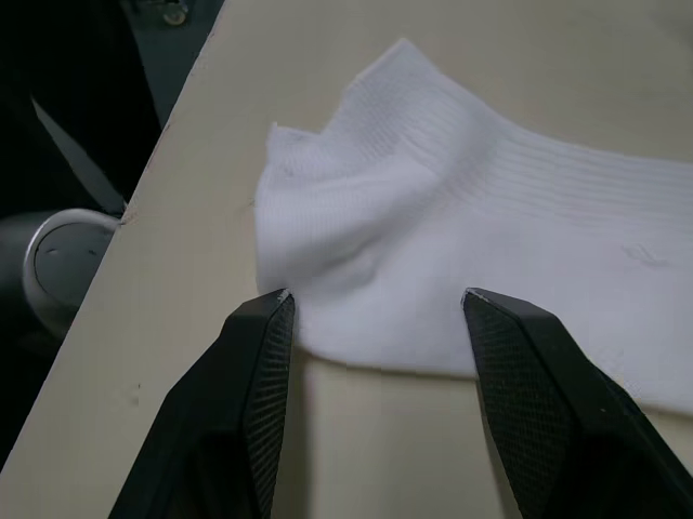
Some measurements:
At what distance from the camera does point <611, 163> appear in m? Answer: 0.129
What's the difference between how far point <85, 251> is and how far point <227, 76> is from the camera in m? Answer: 0.090
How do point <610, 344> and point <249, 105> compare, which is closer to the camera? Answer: point <610, 344>
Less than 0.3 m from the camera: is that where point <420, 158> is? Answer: yes
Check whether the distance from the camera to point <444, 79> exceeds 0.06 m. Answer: yes
